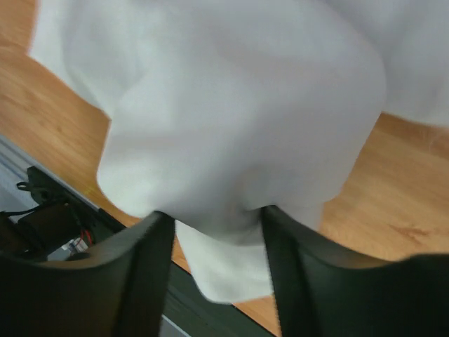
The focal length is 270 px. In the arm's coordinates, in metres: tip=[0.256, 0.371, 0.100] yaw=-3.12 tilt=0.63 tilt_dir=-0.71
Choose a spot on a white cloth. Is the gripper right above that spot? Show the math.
White cloth: at (243, 105)
Going straight down, the gripper lands at: (219, 204)
Gap right in the image: about 0.006 m
Gap up in the image: about 0.052 m
Image right, in the arm's axes = (cos(yaw), sin(yaw)) = (cos(-3.12), sin(-3.12)) = (-1.000, -0.022)
Image up, in the arm's axes = (-sin(yaw), cos(yaw)) = (0.022, -1.000)
Move = gap right * image right + gap up * image up = 0.006 * (-1.000, -0.022) + 0.052 * (0.022, -1.000) = (-0.005, -0.052) m
Goal = tip + move = (0.256, 0.371) + (-0.005, -0.052) = (0.251, 0.319) m
Length of the move = sqrt((-0.005)^2 + (-0.052)^2) = 0.052 m
Lined up (within 0.02 m)? 0.052 >= 0.02, so no
